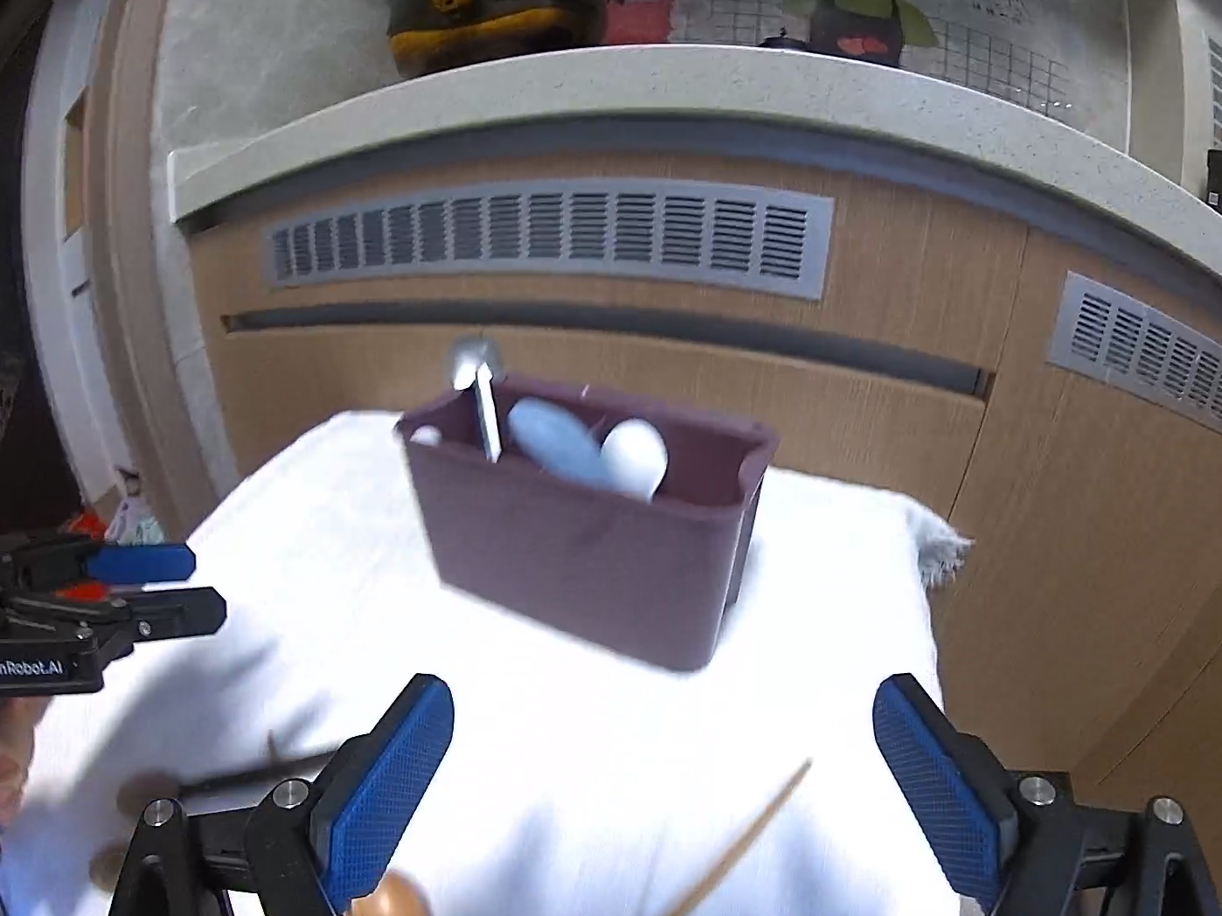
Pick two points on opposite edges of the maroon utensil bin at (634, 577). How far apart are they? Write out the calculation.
Actual size ~ 13.2 cm
Edge pixels: (538, 620), (599, 387)
Size in the image = sqrt((599 - 538)**2 + (620 - 387)**2) = 241 px
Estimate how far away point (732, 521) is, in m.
0.21
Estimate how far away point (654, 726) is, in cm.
24.2
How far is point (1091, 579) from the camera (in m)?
0.42
